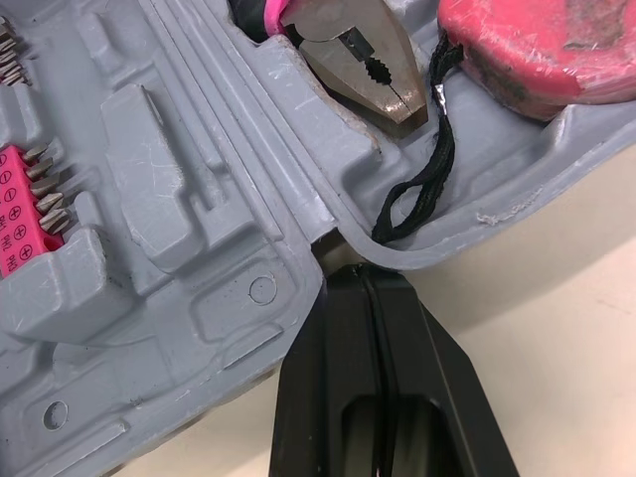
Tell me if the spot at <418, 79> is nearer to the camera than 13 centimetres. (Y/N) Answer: Y
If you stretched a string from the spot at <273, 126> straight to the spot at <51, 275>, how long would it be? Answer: 7.4 centimetres
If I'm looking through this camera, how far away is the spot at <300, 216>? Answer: 9.3 centimetres
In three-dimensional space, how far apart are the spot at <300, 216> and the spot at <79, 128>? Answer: 10.2 centimetres
